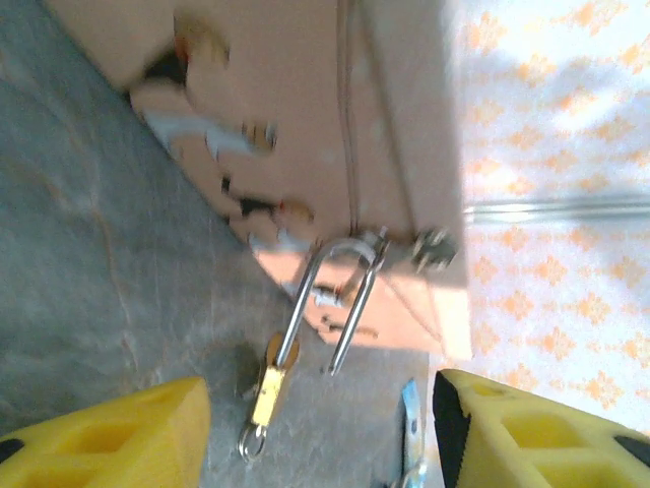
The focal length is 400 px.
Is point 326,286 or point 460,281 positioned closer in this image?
point 460,281

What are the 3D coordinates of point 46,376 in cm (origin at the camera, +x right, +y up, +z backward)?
(-6.2, -3.0, -8.9)

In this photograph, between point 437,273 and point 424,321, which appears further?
point 424,321

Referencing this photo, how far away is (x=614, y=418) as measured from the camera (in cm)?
64.5

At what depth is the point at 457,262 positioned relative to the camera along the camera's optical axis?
0.447 feet

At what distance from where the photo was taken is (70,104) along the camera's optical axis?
0.095m

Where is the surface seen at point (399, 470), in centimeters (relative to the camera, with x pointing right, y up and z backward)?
(9.2, -26.0, -45.8)

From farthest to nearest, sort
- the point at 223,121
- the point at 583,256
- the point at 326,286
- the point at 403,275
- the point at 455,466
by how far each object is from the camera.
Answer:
the point at 583,256 → the point at 326,286 → the point at 403,275 → the point at 223,121 → the point at 455,466

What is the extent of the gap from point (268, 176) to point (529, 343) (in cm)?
76.3

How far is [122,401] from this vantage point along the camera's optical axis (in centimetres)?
7.7

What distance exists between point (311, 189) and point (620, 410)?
0.777 metres

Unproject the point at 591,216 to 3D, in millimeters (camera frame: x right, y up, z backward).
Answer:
(535, 57, -780)

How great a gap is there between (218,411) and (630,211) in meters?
0.880

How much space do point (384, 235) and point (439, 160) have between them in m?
0.037

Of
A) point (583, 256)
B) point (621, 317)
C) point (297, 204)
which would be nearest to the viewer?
point (297, 204)

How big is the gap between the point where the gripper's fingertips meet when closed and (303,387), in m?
0.129

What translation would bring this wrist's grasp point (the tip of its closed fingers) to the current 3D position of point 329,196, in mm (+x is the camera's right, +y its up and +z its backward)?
(2, 49, -28)

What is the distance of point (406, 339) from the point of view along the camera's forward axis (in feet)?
0.685

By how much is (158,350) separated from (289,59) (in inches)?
3.54

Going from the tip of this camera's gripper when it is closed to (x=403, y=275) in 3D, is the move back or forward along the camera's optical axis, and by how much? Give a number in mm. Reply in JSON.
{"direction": "forward", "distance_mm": 56}

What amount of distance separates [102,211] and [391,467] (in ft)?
1.377

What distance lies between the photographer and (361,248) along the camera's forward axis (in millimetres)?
132

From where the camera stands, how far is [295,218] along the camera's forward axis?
5.35 inches

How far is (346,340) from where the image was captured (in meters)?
0.147

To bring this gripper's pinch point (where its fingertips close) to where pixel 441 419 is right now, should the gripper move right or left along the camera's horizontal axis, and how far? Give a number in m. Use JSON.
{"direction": "right", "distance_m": 0.025}

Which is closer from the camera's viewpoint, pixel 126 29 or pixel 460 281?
pixel 126 29

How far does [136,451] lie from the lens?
61 millimetres
